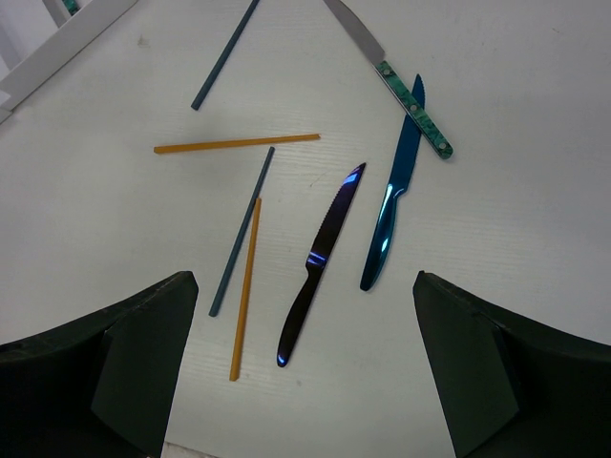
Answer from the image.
Operator: How far should the end effector advance along its axis to be level with the dark purple knife at (x=331, y=224)?
Robot: About 16.2 cm.
Operator: The blue knife at (x=406, y=153) left of the gripper?
Robot: Nope.
Operator: how far is the teal handle at (x=442, y=147) in front of gripper along the direction its pointing
Robot: About 19.7 cm.
